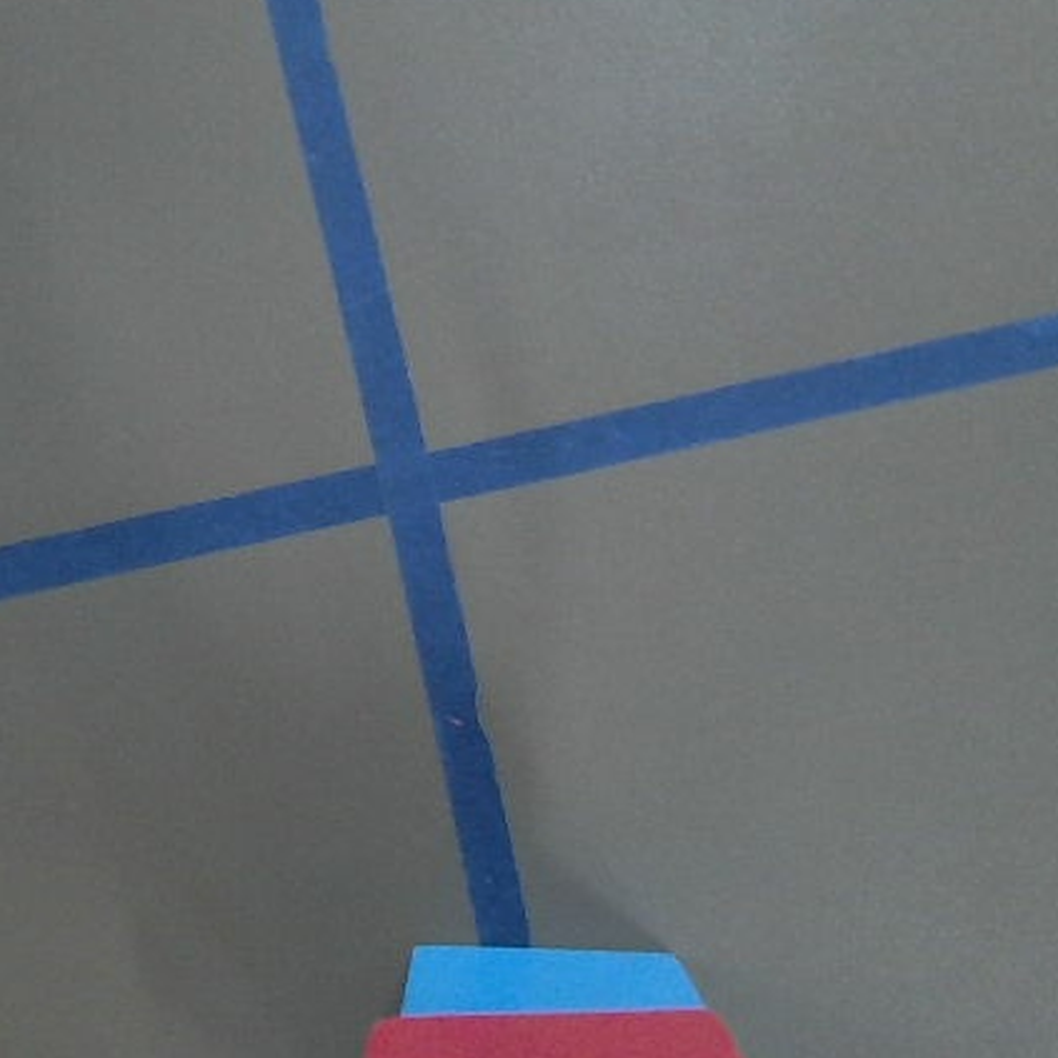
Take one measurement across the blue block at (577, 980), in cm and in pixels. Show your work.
Actual span: about 5.0 cm
Opposite edges: (408, 980), (689, 980)
Span in pixels = 689 - 408 = 281 px
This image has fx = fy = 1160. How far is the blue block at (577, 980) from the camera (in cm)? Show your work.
Depth = focal length * actual span / span in pixels = 1160 * 5.0 / 281 = 20.6 cm
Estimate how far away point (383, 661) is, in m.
0.225
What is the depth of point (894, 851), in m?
0.223
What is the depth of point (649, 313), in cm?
22.4
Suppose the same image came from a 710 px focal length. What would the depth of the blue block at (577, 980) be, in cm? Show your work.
Depth = focal length * actual span / span in pixels = 710 * 5.0 / 281 = 12.6 cm
